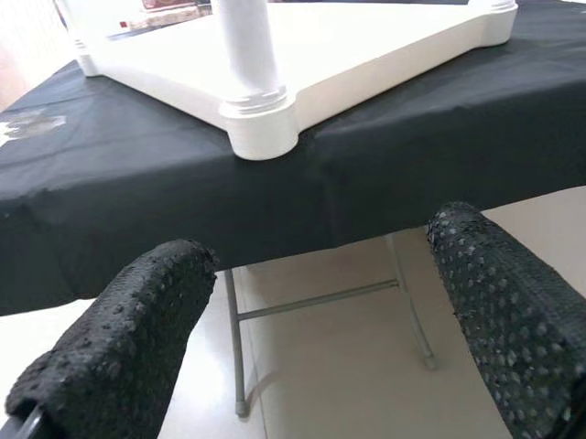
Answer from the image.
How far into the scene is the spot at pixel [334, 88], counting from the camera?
29.1 cm

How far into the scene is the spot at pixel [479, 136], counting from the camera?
29.6 cm

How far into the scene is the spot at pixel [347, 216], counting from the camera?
30.3 cm

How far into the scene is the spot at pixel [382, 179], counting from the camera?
29.7 cm

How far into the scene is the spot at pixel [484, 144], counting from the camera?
29.9 cm

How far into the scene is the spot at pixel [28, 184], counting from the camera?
29.8 cm

